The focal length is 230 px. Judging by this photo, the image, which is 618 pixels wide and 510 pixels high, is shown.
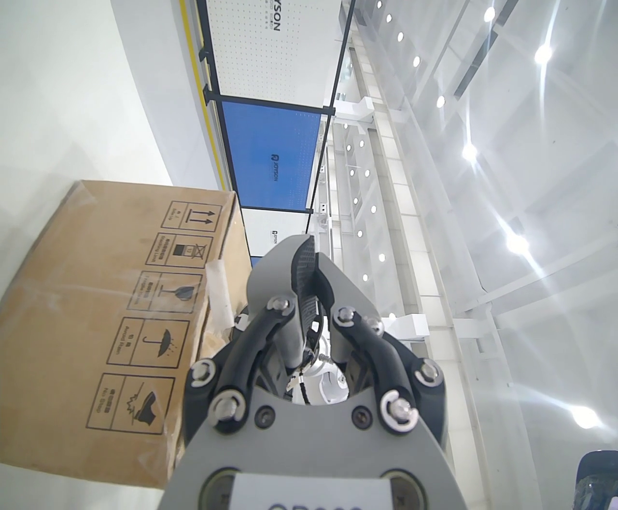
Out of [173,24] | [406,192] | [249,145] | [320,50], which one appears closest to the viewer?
[173,24]

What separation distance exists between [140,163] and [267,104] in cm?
217.8

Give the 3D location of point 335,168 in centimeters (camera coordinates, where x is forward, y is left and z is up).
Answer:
(695.1, -62.5, 262.9)

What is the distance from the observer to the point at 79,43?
197 millimetres

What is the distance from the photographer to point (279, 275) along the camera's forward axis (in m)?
0.10

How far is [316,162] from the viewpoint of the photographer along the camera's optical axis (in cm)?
261.3

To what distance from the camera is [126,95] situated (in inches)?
11.00

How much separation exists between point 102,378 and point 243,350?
0.15 metres

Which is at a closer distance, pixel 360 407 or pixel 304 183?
pixel 360 407

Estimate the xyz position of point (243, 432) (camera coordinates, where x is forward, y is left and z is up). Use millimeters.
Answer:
(58, 19, -46)

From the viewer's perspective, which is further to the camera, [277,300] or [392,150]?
[392,150]

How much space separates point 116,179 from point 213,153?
240.2cm

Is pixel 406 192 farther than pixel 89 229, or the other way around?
pixel 406 192

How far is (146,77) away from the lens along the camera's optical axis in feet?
3.86

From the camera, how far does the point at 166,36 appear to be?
4.274 ft

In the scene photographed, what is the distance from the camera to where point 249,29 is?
163.3cm

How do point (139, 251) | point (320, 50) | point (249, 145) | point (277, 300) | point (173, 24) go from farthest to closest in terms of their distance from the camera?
point (249, 145), point (320, 50), point (173, 24), point (139, 251), point (277, 300)

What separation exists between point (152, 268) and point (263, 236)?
358.8 centimetres

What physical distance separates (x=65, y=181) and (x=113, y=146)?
0.09 meters

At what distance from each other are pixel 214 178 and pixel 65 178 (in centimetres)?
256.1

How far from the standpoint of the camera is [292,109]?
6.925 feet

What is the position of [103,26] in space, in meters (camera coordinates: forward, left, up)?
(0.221, 0.234, 0.252)

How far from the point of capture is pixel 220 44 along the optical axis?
5.607 ft
